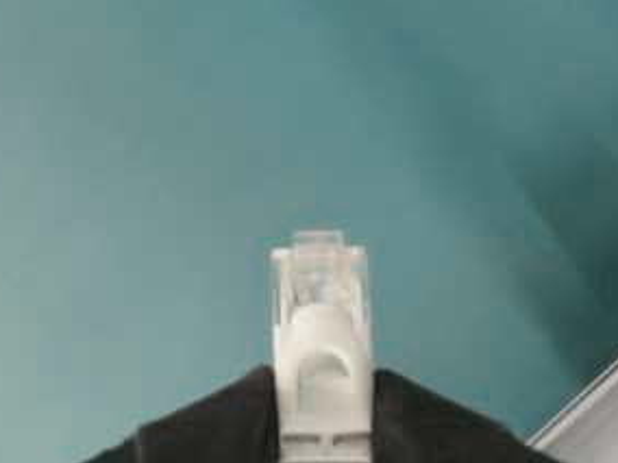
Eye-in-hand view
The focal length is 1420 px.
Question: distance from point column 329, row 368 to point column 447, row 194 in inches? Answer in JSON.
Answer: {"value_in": 2.8}

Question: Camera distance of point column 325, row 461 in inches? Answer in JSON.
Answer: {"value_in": 6.0}

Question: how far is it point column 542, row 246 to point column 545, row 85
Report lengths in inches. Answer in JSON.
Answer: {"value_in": 1.0}

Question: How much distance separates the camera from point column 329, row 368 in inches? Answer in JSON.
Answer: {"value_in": 5.9}

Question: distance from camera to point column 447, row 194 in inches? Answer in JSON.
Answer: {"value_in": 8.5}

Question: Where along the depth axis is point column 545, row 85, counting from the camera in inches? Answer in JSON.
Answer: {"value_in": 8.4}

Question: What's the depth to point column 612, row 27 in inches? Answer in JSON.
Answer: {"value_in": 8.4}

